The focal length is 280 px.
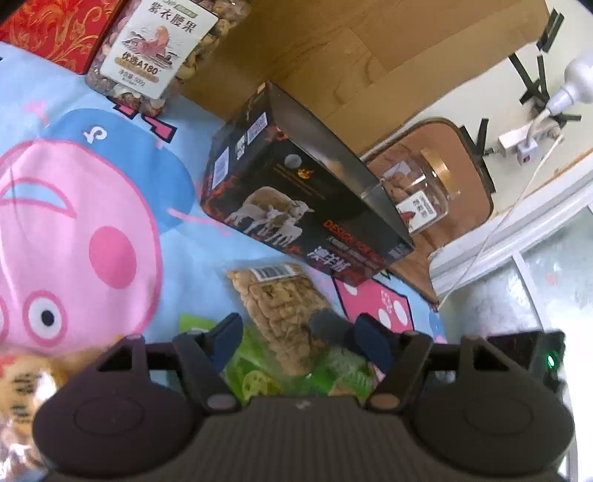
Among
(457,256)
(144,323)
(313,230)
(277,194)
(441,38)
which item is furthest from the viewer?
(457,256)

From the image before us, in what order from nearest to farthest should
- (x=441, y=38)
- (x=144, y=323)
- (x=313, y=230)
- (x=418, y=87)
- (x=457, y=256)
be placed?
1. (x=144, y=323)
2. (x=313, y=230)
3. (x=441, y=38)
4. (x=418, y=87)
5. (x=457, y=256)

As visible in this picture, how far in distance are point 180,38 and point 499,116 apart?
1.621 feet

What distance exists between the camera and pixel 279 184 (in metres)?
0.179

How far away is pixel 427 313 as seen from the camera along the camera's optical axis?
48.4cm

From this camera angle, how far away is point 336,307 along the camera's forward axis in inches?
10.12

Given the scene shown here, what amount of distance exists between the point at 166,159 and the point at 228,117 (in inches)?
5.75

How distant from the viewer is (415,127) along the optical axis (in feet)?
1.217

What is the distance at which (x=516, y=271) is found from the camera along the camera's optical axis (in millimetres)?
518

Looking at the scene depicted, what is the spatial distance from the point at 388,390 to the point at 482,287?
662 millimetres

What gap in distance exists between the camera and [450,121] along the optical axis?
36.1 cm

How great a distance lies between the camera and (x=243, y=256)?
0.198 m

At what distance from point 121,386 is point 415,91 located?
0.439m

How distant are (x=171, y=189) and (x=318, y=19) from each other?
0.878ft

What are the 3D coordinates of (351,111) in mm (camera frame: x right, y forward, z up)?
(70, 355, 207)

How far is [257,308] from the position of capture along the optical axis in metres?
0.169

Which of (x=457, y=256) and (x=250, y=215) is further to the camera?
(x=457, y=256)

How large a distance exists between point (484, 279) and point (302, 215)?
590 millimetres

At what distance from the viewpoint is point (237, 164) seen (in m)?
0.170

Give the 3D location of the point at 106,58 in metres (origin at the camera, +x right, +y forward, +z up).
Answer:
(-0.152, 0.130, 0.153)

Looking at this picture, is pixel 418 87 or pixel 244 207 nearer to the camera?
pixel 244 207

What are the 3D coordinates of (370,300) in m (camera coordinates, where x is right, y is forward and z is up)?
(0.080, 0.320, -0.055)

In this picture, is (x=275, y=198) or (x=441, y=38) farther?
(x=441, y=38)
